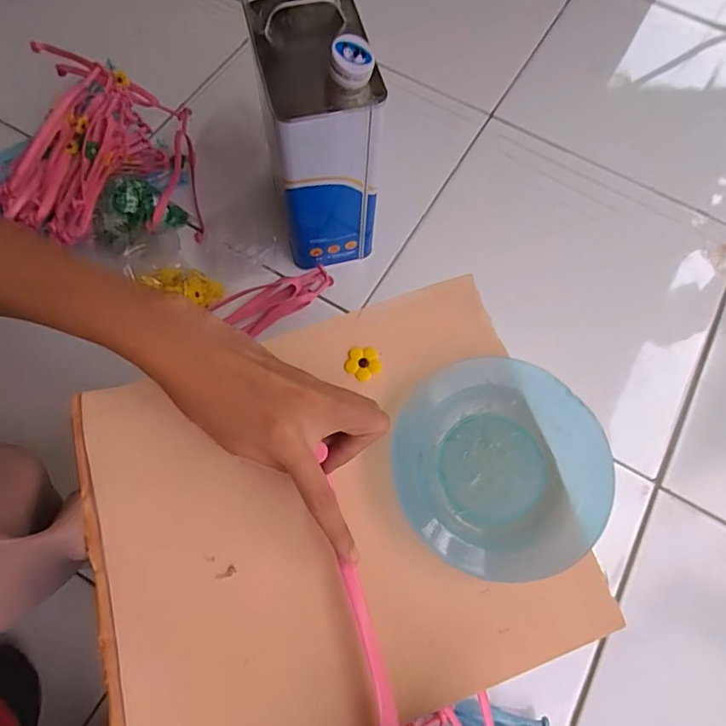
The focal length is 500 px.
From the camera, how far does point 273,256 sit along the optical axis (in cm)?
62.1

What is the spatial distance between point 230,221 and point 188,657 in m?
0.526

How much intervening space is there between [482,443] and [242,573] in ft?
0.545

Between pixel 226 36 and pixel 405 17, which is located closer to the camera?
pixel 226 36

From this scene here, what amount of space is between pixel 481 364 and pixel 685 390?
426 millimetres

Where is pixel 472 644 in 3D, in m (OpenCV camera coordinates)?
(0.062, 0.161, 0.283)

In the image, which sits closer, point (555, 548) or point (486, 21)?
point (555, 548)

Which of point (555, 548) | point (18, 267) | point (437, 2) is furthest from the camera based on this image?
point (437, 2)

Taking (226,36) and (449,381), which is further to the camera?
(226,36)

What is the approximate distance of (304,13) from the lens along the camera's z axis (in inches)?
18.11

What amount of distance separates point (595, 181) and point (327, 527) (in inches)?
26.98

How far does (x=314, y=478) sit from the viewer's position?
0.852 ft

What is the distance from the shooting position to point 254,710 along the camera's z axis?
0.263 metres

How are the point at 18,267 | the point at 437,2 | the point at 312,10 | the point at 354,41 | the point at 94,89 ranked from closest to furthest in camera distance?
the point at 18,267 < the point at 354,41 < the point at 312,10 < the point at 94,89 < the point at 437,2

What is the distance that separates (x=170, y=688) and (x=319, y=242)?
460 mm

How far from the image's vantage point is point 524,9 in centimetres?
99.4

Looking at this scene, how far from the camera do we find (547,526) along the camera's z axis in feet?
0.973

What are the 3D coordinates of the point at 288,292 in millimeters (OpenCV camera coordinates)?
(-90, -85, 599)

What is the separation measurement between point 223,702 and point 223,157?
0.608m

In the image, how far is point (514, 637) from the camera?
11.15 inches

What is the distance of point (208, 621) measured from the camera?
0.912 ft

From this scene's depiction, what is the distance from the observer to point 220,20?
862mm

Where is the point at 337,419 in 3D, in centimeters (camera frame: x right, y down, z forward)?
(-1.4, 3.0, 26.6)
